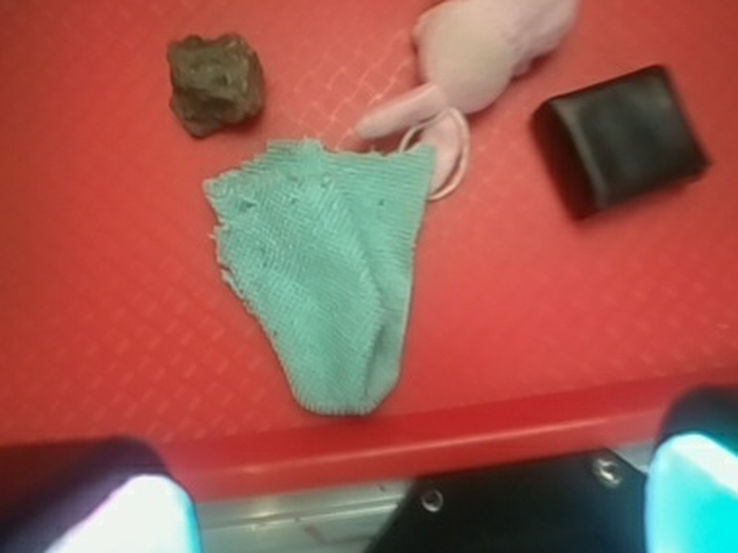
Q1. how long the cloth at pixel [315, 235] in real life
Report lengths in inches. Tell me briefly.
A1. around 3.5 in

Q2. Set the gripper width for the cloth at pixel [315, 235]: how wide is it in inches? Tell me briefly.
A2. My estimate is 2.5 in.

